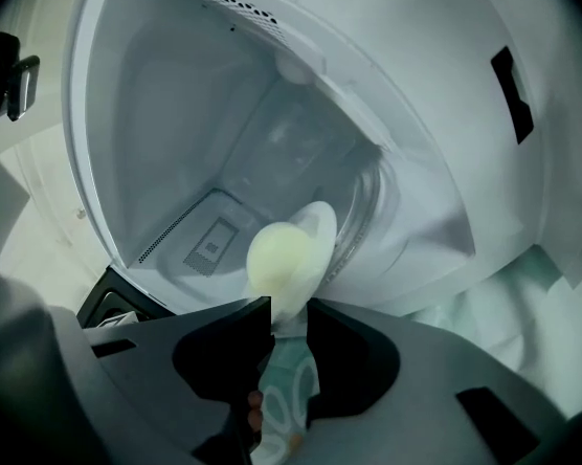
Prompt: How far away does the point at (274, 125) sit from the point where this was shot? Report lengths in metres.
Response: Measured from the camera, the point at (274, 125) is 0.243 metres away.

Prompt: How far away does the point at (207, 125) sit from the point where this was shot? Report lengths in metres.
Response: Measured from the camera, the point at (207, 125) is 0.175 metres away.

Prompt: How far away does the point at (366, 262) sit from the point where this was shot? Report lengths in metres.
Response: Measured from the camera, the point at (366, 262) is 0.099 metres away.

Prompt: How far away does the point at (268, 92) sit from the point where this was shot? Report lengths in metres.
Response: Measured from the camera, the point at (268, 92) is 0.201 metres away.

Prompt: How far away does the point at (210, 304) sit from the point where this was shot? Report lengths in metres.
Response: Measured from the camera, the point at (210, 304) is 0.225 metres away.

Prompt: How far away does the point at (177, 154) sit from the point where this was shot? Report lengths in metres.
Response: Measured from the camera, the point at (177, 154) is 0.168 metres away.

